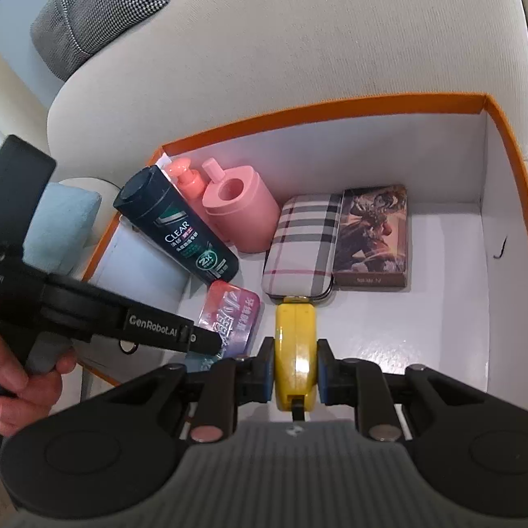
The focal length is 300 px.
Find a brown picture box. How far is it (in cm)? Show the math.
Location: (373, 230)
Edges: (337, 236), (407, 236)
Size in the image = 407 - 337 = 70 px
Physical size ≈ 5.4 cm
Distance = focal length * physical size / size in the image = 300 * 5.4 / 70 = 23.1 cm
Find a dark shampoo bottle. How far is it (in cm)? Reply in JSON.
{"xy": [147, 200], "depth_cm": 19.3}
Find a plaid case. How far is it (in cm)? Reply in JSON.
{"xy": [298, 266], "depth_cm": 23.5}
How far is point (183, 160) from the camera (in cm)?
25.3
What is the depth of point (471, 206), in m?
0.231
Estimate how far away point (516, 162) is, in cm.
12.1
